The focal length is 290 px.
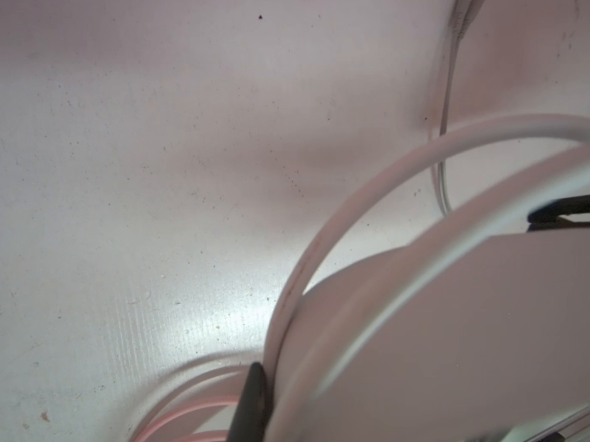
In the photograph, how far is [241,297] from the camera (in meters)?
0.227

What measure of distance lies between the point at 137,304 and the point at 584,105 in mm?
480

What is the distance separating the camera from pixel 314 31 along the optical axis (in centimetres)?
20.1

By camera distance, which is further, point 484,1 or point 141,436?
point 484,1

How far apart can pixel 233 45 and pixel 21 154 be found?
0.141m

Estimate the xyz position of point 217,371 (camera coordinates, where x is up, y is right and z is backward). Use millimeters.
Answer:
(-117, -66, -234)

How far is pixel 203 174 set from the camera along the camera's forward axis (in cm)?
19.3

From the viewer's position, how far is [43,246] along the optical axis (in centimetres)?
16.4

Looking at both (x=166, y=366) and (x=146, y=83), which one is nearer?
(x=146, y=83)

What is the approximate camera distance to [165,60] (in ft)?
0.553

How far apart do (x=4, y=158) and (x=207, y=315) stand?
0.517ft

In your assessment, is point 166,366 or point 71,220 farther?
point 166,366

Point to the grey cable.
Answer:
(446, 100)

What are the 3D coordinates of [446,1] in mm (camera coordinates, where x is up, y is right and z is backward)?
(163, 119, -238)

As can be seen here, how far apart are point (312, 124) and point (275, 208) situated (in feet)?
0.215

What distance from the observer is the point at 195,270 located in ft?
0.679

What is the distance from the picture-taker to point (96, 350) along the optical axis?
191 mm

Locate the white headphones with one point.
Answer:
(457, 321)

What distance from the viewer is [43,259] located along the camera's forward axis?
0.544 ft
